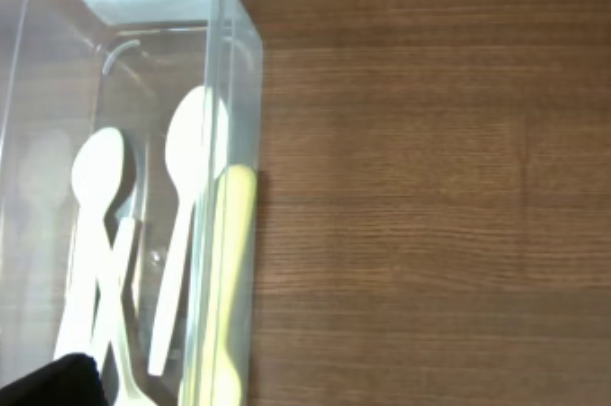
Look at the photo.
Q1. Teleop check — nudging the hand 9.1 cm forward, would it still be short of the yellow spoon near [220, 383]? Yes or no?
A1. yes

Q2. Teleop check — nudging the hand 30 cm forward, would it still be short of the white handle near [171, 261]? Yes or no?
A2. no

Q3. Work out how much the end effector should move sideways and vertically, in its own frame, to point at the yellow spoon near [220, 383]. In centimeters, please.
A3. left by 9.1 cm; down by 16.4 cm

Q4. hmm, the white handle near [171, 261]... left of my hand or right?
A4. left

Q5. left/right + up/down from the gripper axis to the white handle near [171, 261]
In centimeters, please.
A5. left by 12.8 cm; down by 12.0 cm

